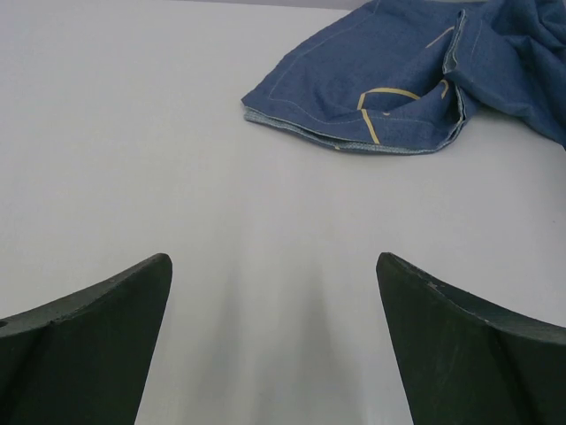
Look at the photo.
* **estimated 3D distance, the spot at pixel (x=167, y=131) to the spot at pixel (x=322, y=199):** 5.9 inches
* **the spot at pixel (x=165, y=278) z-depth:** 5.6 inches
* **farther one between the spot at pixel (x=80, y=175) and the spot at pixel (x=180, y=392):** the spot at pixel (x=80, y=175)
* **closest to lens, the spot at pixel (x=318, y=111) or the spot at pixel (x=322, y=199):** the spot at pixel (x=322, y=199)
